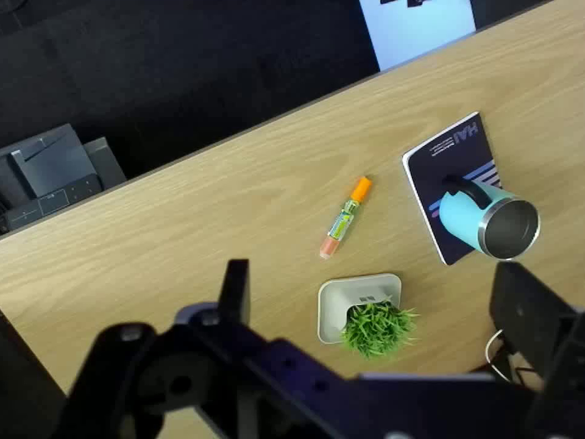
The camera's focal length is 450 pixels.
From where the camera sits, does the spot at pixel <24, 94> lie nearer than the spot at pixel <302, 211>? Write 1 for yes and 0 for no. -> 0
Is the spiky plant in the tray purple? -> No, the spiky plant is green.
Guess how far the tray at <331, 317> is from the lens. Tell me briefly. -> Close to 721 mm.
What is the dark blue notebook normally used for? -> Writing notes
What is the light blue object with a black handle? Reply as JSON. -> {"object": "mug"}
